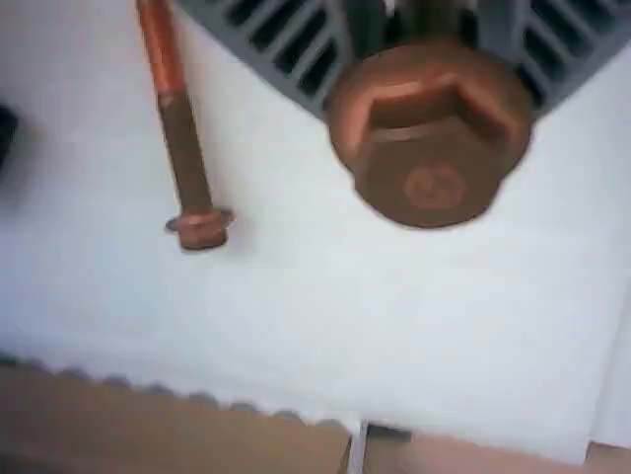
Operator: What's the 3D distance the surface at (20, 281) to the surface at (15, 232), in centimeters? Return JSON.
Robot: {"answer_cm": 2.4}
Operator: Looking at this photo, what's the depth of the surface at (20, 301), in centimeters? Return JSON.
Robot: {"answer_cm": 21.8}
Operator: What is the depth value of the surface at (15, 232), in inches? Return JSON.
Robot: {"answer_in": 8.8}
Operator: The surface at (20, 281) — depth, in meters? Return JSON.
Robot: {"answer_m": 0.220}
